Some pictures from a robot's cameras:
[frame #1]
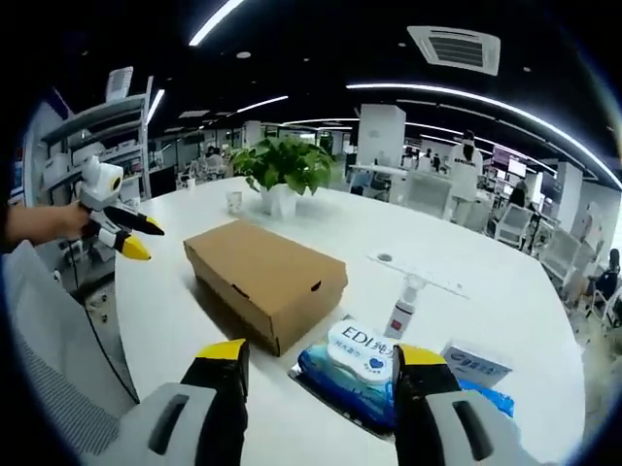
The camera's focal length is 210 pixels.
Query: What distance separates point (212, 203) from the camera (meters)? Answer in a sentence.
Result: From the viewpoint of this photo, point (212, 203) is 0.932 m away.
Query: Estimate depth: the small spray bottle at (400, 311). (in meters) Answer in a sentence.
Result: In camera coordinates, the small spray bottle at (400, 311) has a depth of 0.245 m.
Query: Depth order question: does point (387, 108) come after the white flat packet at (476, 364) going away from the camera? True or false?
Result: True.
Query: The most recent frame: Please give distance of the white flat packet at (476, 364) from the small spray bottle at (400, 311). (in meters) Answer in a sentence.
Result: As the crow flies, the white flat packet at (476, 364) to the small spray bottle at (400, 311) is 0.142 m.
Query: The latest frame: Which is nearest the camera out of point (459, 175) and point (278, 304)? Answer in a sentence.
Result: From the camera's viewpoint, the closer of point (459, 175) and point (278, 304) is point (278, 304).
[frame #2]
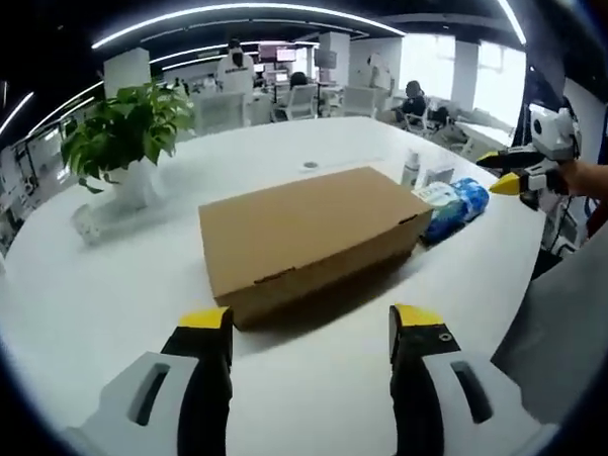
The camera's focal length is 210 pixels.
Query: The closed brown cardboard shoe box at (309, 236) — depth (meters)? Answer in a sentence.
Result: The closed brown cardboard shoe box at (309, 236) has a depth from the camera of 0.230 m.
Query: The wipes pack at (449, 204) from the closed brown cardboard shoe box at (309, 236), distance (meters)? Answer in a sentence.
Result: As the crow flies, the wipes pack at (449, 204) to the closed brown cardboard shoe box at (309, 236) is 0.283 m.
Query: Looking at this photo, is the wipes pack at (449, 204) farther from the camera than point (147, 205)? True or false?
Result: False.
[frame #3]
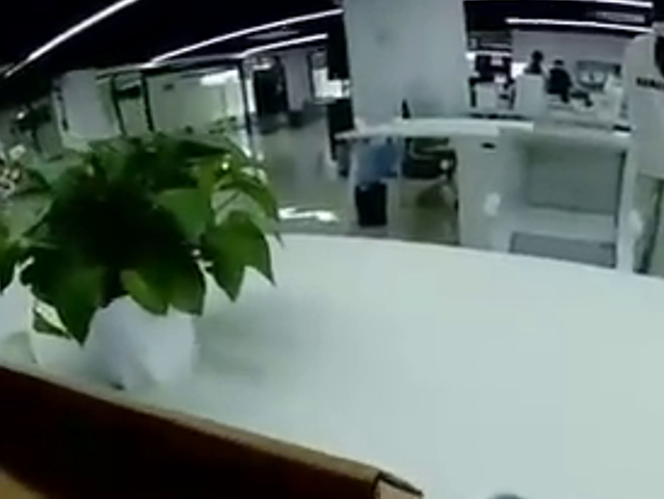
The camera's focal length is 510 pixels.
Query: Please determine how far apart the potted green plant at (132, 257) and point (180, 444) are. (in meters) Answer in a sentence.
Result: Taking depth into account, the potted green plant at (132, 257) and point (180, 444) are 0.353 m apart.
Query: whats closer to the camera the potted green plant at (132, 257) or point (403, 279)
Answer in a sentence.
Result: In the depth comparison of the potted green plant at (132, 257) and point (403, 279), the closer one is the potted green plant at (132, 257).
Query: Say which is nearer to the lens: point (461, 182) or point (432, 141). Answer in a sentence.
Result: Measured from the camera, the closer of point (461, 182) and point (432, 141) is point (461, 182).
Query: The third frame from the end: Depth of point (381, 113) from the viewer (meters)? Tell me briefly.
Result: Measured from the camera, point (381, 113) is 4.412 m away.
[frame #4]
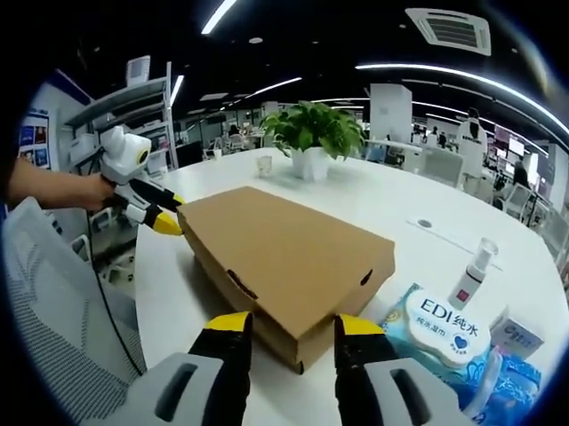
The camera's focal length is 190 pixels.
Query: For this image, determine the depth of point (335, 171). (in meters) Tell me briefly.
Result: The range from the camera to point (335, 171) is 0.819 m.
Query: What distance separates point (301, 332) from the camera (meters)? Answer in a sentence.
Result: The estimated depth of point (301, 332) from the camera is 0.094 m.
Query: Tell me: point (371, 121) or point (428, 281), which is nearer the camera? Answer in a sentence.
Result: For point (371, 121) versus point (428, 281), closer to the camera is point (428, 281).
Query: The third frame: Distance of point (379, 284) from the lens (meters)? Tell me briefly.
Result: The distance between the lens and point (379, 284) is 0.805 m.
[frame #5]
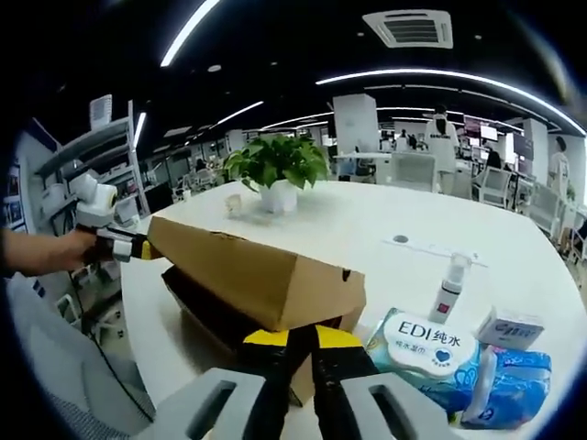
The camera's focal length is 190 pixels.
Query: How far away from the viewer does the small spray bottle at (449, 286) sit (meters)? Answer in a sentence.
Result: Along the camera's viewing axis, the small spray bottle at (449, 286) is 0.177 m out.
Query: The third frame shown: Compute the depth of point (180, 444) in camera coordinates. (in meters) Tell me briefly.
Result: The camera sees point (180, 444) at a depth of 0.181 m.
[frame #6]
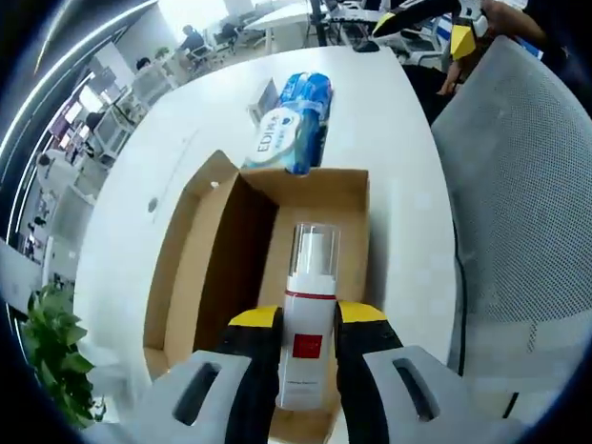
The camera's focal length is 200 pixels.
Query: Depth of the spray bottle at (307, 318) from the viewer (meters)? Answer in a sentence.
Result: Measured from the camera, the spray bottle at (307, 318) is 0.098 m away.
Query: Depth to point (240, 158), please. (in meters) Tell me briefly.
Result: Along the camera's viewing axis, point (240, 158) is 0.372 m out.
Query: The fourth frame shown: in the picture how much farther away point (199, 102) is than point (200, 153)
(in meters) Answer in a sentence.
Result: The front-to-back separation from point (200, 153) back to point (199, 102) is 2.358 m.
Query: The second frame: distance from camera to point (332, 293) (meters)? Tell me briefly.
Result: The camera is separated from point (332, 293) by 0.277 m.
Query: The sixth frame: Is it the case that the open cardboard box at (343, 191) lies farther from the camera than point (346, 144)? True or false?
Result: False.
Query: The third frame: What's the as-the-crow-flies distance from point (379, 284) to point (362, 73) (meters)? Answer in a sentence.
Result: Taking depth into account, point (379, 284) and point (362, 73) are 4.821 m apart.
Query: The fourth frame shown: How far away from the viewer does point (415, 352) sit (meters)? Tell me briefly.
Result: Looking through the camera, point (415, 352) is about 0.108 m away.
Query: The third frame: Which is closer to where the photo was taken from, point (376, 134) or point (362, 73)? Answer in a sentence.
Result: Point (376, 134) and point (362, 73) differ in depth, and the closer of them is point (376, 134).
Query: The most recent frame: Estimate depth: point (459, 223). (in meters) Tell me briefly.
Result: The depth of point (459, 223) is 0.231 m.
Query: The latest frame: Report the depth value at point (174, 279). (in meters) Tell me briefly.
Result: The range from the camera to point (174, 279) is 0.287 m.
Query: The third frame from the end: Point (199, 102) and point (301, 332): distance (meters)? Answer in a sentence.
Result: Point (301, 332) lies at a distance from point (199, 102) of about 7.117 m.
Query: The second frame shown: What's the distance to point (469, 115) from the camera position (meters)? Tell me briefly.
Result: From the lens, point (469, 115) is about 3.141 m away.
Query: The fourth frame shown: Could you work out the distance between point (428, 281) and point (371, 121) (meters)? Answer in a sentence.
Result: In the real scene, point (428, 281) and point (371, 121) are separated by 5.576 m, point to point.
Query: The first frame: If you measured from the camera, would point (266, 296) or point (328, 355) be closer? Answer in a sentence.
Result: Looking at point (266, 296) and point (328, 355), the camera sits closer to point (328, 355).
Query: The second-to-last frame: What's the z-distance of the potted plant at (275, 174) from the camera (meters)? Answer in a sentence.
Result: From the lens, the potted plant at (275, 174) is about 0.574 m away.
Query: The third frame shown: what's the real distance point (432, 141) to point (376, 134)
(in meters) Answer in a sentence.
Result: A straight line from point (432, 141) to point (376, 134) would be 0.991 m long.
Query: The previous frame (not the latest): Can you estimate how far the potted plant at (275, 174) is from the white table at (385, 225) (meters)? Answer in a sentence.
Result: The vector from the white table at (385, 225) to the potted plant at (275, 174) has a length of 0.367 m.
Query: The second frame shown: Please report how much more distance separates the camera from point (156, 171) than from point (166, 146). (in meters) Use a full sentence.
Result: The distance from the camera to point (156, 171) minus the distance to point (166, 146) comes out to 0.068 m.
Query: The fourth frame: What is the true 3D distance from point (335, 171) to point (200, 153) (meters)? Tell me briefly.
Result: The Euclidean distance from point (335, 171) to point (200, 153) measures 2.369 m.
